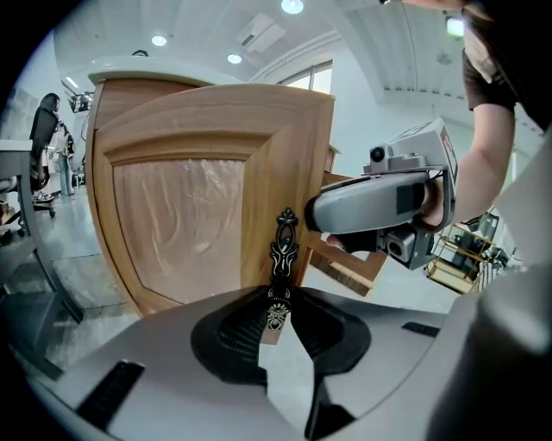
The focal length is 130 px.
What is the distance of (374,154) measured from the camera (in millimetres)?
125

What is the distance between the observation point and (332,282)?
36.24 inches
